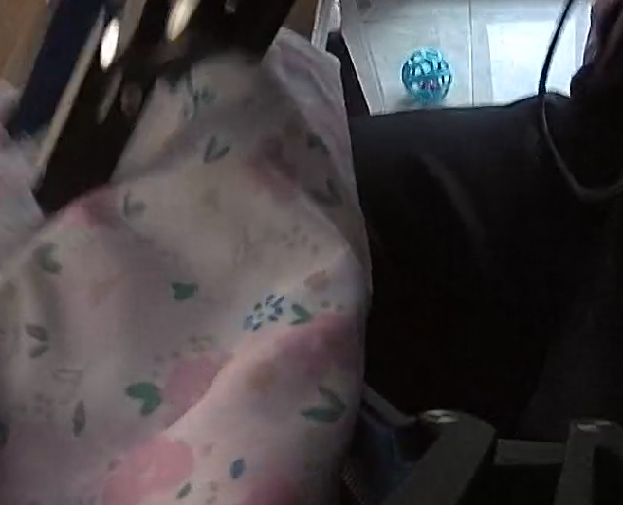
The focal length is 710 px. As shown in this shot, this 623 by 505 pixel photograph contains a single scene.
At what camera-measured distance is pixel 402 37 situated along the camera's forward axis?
137.9cm

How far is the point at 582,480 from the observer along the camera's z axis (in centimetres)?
8.5

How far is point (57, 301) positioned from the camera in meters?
0.14

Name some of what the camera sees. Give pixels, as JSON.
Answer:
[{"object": "floral garment", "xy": [154, 335]}]

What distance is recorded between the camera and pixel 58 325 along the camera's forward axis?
0.432ft

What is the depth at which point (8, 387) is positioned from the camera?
127 millimetres

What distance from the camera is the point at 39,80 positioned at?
0.18 metres
